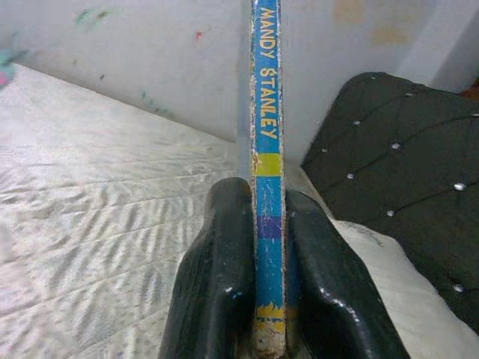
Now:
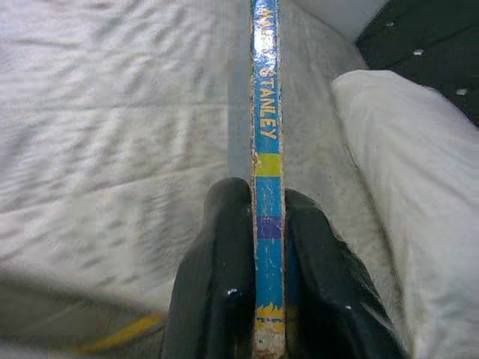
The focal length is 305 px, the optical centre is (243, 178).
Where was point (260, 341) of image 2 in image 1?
moved
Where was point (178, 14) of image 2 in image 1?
[129, 216]
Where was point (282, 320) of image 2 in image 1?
moved
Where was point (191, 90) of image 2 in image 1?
[137, 303]
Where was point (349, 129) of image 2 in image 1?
hidden
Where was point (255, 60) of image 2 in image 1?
moved
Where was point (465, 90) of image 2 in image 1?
[394, 211]
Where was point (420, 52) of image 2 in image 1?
[353, 175]
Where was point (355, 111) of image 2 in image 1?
hidden
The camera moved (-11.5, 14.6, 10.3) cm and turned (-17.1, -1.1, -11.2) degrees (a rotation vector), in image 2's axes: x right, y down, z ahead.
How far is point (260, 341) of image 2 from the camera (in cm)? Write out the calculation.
In image 1: it moved, so can't triangulate
Estimated depth: about 6.1 cm
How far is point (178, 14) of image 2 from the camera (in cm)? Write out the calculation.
In image 1: (129, 216)
Lens distortion: small
With the camera's turn undone = (129, 216) rotated by (17.1, 1.1, 11.2) degrees = (137, 102)
Shift in y = 102 - 14 = 88 px
Pixels from centre = 102 - 178 = -76 px
Depth = (focal length * move down - pixels from centre * move ahead) / shift = (305 * 14.6 - (-76) * 10.3) / 88 = (4453 - (-782.8)) / 88 = 5235.8 / 88 = 59.5 cm
